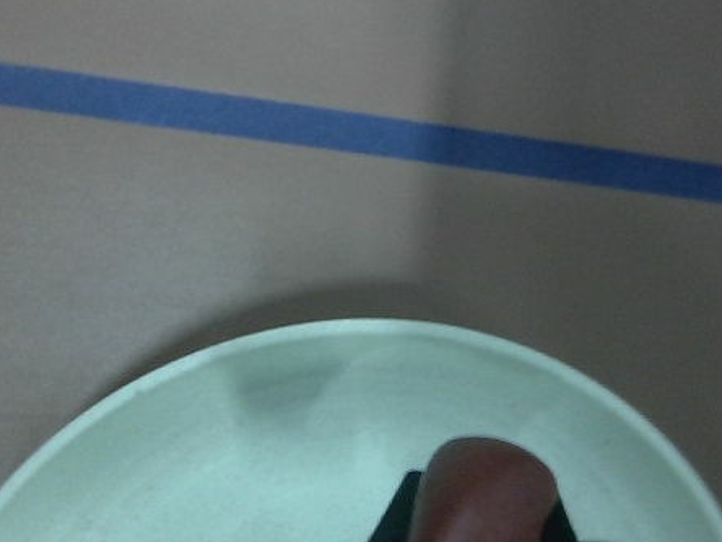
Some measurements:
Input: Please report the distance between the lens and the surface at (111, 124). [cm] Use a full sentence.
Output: The surface at (111, 124) appears at a camera distance of 18 cm.
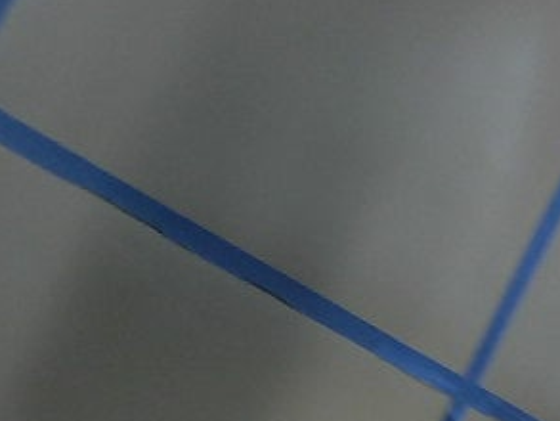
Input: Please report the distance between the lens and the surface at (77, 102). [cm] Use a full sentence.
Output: The surface at (77, 102) appears at a camera distance of 31 cm.
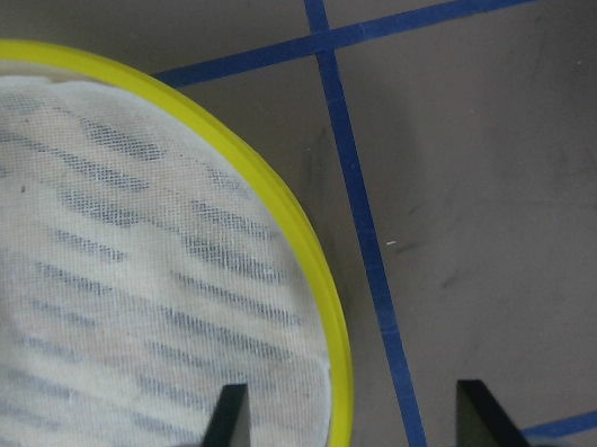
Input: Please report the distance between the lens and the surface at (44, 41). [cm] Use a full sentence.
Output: The surface at (44, 41) appears at a camera distance of 28 cm.
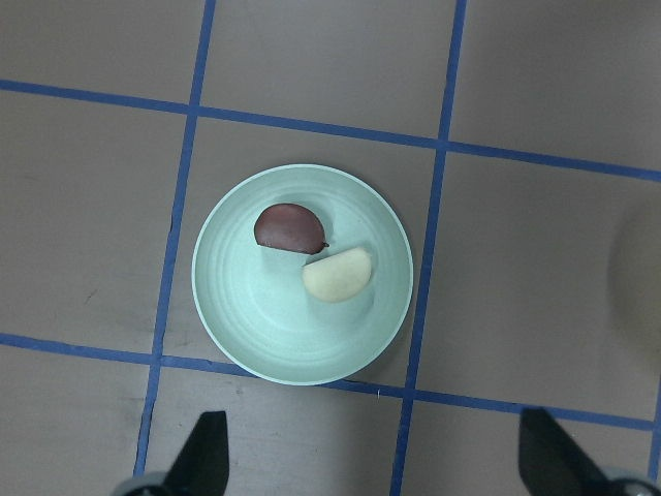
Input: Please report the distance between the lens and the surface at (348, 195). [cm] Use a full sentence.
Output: The surface at (348, 195) appears at a camera distance of 45 cm.
